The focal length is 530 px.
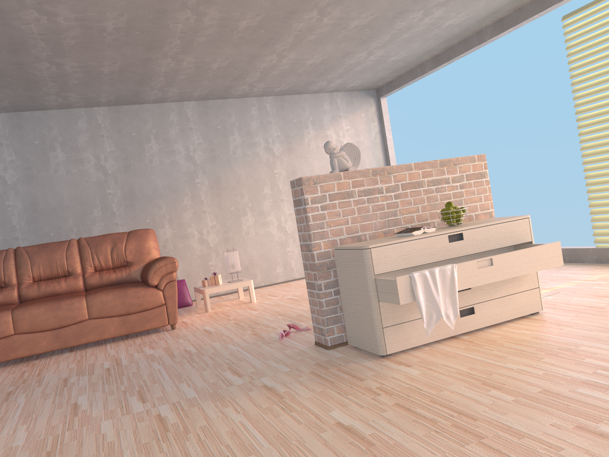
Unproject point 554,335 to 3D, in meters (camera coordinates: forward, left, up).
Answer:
(2.75, -1.30, -0.56)

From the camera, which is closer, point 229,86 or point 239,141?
point 229,86

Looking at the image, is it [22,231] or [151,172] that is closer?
[22,231]

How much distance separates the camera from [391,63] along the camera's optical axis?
633 centimetres

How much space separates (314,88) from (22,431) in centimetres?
542

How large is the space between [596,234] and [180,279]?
452 centimetres

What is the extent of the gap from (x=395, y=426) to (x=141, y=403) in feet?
4.64

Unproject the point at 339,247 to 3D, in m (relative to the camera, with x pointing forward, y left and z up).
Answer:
(3.09, -0.20, -0.11)

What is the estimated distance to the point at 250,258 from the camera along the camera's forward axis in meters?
6.81

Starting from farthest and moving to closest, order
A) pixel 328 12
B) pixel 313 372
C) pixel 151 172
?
pixel 151 172
pixel 328 12
pixel 313 372

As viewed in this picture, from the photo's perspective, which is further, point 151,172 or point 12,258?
point 151,172

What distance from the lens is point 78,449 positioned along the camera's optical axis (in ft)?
7.27

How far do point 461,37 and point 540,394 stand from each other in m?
4.65

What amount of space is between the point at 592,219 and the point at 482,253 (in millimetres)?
2086

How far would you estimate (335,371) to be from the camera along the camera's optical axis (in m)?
2.73

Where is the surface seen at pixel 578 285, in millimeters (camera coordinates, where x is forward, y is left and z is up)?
(3907, -2029, -421)

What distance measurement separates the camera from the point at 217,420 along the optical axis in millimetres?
2292

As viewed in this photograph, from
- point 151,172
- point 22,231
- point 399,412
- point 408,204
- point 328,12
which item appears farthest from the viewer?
point 151,172

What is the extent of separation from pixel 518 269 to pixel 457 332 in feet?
1.60

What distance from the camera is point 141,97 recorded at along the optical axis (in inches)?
240

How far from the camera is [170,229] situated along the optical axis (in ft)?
21.2

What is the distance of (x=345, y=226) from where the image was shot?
3267 millimetres

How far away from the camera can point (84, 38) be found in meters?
4.14
